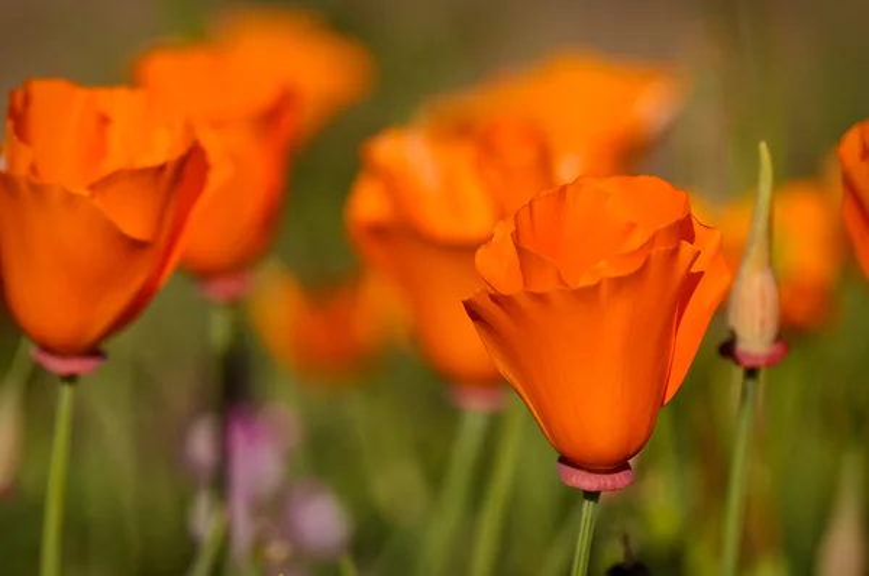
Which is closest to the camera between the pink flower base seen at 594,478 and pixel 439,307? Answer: The pink flower base seen at 594,478
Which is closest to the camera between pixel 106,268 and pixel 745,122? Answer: Pixel 106,268
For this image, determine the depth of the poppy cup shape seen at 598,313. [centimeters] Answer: Approximately 28.1 centimetres
